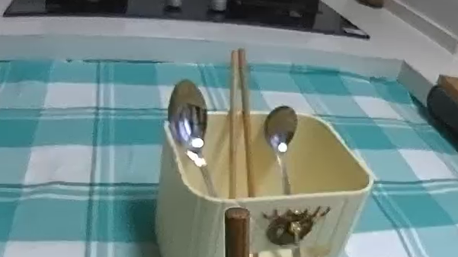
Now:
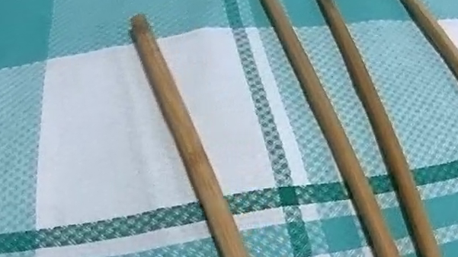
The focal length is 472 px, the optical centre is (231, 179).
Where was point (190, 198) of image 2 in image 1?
out of view
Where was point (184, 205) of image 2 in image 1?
out of view
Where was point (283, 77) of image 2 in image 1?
out of view
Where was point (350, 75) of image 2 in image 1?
out of view
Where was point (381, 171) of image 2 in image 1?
out of view
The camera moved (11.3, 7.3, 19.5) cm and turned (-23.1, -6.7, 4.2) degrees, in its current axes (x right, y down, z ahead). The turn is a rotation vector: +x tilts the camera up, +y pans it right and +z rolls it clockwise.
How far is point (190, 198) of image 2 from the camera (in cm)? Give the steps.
Match in image 1: out of view, so can't triangulate
Depth by eye ≈ 14.2 cm
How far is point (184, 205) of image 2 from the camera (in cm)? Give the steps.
Match in image 1: out of view, so can't triangulate
Depth by eye ≈ 14.1 cm
